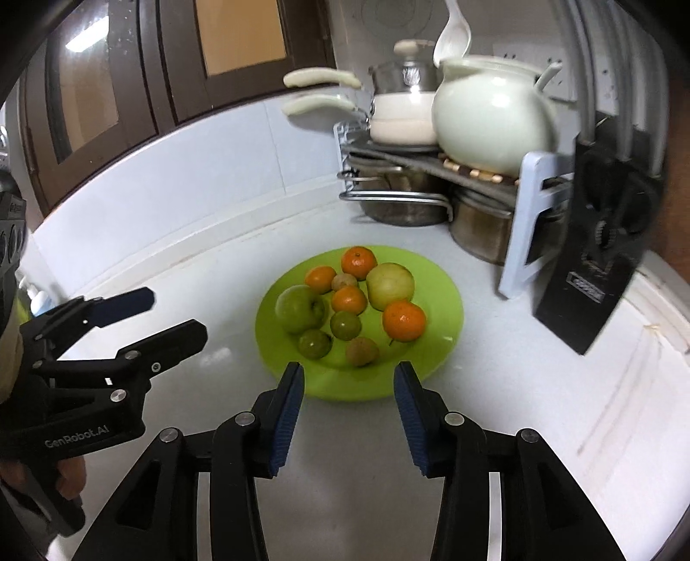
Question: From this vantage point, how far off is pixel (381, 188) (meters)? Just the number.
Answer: 0.384

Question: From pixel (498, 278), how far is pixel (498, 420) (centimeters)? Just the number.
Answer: 19.2

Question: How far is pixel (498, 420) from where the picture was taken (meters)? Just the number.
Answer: 0.177

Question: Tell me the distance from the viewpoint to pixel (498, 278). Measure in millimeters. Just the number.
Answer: 304

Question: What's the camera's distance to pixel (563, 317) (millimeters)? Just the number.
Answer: 208

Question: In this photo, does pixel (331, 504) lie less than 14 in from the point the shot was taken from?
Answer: Yes

